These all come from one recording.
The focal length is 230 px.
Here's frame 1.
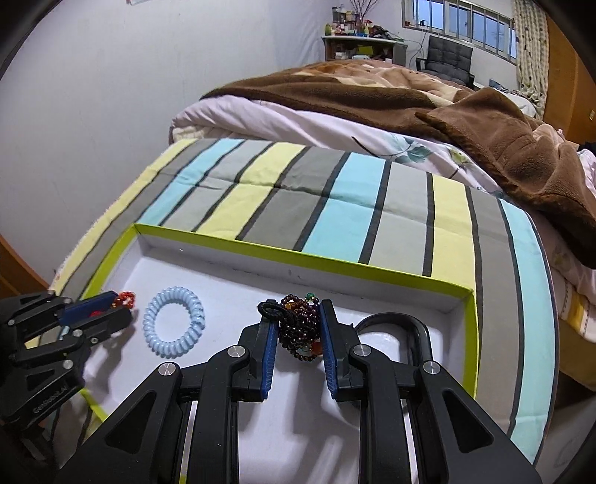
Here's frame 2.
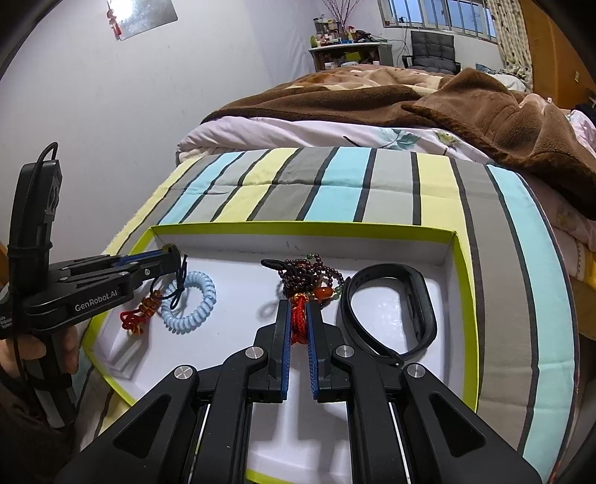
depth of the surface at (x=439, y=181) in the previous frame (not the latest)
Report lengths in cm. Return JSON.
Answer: {"estimate_cm": 21.8}
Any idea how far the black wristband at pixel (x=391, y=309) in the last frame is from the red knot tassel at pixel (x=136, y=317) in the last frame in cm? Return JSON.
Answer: {"estimate_cm": 20.1}
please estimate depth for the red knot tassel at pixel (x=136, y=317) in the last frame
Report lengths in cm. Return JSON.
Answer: {"estimate_cm": 15.8}
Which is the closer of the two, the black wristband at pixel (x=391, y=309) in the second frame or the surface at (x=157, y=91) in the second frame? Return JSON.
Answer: {"estimate": "black wristband at pixel (x=391, y=309) in the second frame"}
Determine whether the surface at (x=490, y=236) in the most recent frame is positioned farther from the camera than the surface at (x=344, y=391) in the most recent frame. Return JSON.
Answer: {"estimate": true}
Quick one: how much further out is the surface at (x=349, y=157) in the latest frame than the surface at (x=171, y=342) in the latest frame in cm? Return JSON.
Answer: {"estimate_cm": 10.6}
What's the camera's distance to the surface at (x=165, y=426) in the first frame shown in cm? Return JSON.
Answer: {"estimate_cm": 4.1}
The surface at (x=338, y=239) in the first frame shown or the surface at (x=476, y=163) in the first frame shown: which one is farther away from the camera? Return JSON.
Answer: {"estimate": "surface at (x=476, y=163) in the first frame shown"}
